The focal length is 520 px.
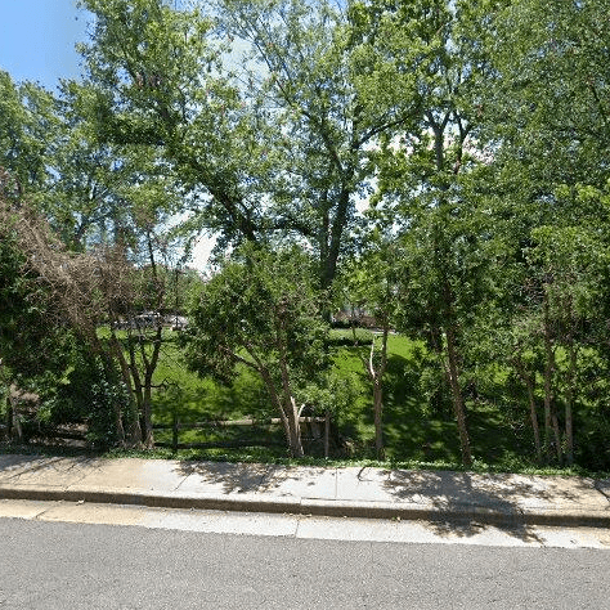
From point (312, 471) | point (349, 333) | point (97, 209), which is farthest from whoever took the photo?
point (97, 209)

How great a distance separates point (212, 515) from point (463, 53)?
1566 cm

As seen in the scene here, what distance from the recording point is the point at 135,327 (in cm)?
860

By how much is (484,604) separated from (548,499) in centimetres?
254

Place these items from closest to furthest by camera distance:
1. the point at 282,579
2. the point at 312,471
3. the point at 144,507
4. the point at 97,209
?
the point at 282,579 < the point at 144,507 < the point at 312,471 < the point at 97,209

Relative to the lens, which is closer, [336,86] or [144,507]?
[144,507]

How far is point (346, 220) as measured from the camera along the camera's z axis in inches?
582

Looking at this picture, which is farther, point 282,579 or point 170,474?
point 170,474

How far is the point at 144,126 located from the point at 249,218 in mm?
3723

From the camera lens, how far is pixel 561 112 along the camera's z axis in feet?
33.1

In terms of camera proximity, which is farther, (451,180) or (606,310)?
(451,180)

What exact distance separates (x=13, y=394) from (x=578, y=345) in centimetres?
873

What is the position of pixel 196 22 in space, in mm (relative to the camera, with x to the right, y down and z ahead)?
(-2862, -7443, 13770)

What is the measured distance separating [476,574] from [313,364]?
4633 mm

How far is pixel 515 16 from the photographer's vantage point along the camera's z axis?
430 inches

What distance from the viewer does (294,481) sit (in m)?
6.52

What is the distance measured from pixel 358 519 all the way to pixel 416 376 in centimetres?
626

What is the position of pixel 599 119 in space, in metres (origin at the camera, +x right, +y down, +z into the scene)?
(5.42, -3.42, 9.49)

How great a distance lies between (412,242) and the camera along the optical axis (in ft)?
24.5

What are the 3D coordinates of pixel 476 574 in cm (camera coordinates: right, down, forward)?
(145, 227, 432)

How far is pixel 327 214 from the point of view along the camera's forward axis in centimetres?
1397

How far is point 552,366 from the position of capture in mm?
7868

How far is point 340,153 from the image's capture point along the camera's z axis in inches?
543
